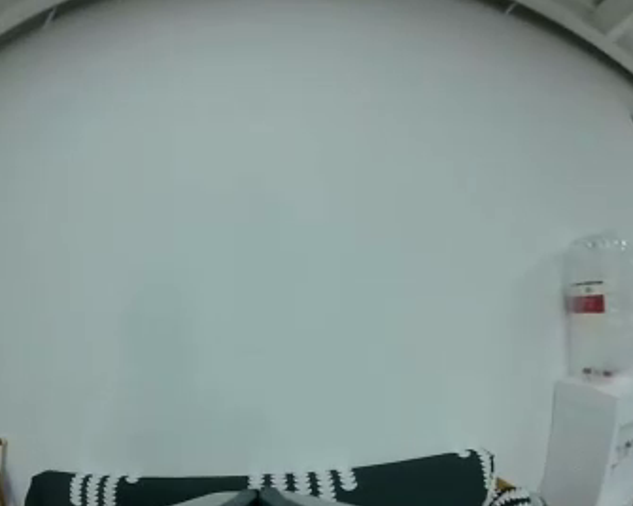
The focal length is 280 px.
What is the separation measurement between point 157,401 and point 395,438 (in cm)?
70.3

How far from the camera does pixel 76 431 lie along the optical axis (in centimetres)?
56.1

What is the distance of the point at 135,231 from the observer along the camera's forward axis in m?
0.766

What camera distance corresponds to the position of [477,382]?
0.785 meters

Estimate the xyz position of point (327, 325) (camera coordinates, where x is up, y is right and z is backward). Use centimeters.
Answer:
(-19.4, 3.4, -76.6)

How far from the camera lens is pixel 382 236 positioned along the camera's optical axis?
0.860 metres

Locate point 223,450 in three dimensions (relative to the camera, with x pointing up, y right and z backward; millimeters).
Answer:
(-528, -245, -621)

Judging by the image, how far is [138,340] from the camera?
679 mm

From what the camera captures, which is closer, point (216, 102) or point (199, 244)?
point (199, 244)

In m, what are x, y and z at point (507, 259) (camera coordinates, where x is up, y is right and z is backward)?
(0.012, 0.630, -0.912)

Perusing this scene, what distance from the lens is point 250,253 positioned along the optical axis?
2.596 feet

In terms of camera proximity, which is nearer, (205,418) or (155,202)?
(205,418)

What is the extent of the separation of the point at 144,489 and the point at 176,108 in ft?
3.922

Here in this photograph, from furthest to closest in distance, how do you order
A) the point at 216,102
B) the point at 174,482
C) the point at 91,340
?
the point at 216,102, the point at 91,340, the point at 174,482

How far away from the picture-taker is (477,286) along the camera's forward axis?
86.8cm

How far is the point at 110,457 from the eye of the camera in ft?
1.820

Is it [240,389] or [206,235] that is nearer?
[240,389]

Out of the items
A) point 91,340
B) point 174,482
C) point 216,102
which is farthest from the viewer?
point 216,102

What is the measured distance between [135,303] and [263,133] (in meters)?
0.639

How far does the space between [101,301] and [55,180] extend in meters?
0.491

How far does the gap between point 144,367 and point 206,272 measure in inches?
12.81

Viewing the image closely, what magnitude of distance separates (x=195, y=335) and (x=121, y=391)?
28.8 cm

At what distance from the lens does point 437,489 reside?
60.2 centimetres
